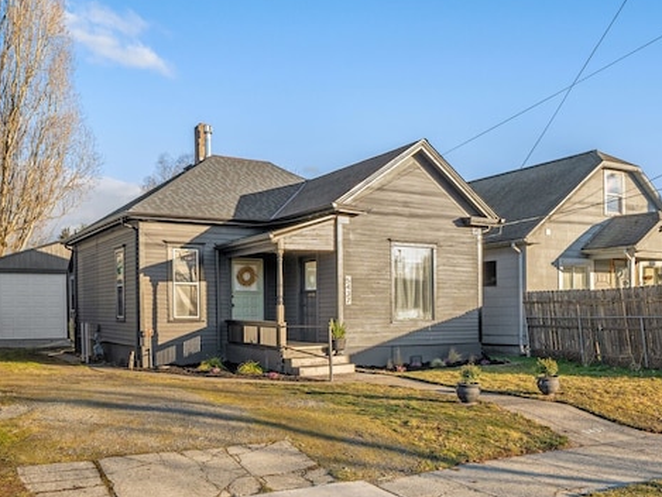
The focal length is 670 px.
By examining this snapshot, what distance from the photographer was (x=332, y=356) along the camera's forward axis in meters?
14.6

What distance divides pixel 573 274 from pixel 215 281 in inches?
471

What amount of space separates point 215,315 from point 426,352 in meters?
5.54

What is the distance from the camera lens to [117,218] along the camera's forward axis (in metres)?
16.6

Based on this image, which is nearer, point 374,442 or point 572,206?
point 374,442

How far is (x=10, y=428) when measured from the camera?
8205 millimetres

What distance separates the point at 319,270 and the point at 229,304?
8.63ft

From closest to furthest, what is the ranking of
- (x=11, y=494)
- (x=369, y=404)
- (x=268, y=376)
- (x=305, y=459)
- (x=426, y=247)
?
(x=11, y=494)
(x=305, y=459)
(x=369, y=404)
(x=268, y=376)
(x=426, y=247)

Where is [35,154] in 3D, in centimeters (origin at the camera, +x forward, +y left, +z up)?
(3109, 1351, 430)

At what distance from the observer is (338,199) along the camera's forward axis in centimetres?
1582

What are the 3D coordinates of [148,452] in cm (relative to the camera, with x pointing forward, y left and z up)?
(748, 203, -228)

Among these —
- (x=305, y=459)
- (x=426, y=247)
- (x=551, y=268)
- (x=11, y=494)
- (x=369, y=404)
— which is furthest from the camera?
(x=551, y=268)

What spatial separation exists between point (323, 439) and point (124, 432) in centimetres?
243

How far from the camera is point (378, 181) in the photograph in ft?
54.5

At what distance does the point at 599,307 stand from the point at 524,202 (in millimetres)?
7541

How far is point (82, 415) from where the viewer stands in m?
9.03

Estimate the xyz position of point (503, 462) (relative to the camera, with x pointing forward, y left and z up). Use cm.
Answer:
(774, -202, -251)

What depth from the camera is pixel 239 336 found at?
54.0 feet

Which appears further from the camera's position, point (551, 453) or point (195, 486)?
point (551, 453)

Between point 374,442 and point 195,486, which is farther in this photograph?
point 374,442

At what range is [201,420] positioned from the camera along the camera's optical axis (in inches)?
353

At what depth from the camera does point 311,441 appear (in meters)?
8.15

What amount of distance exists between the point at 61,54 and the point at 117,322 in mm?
18041
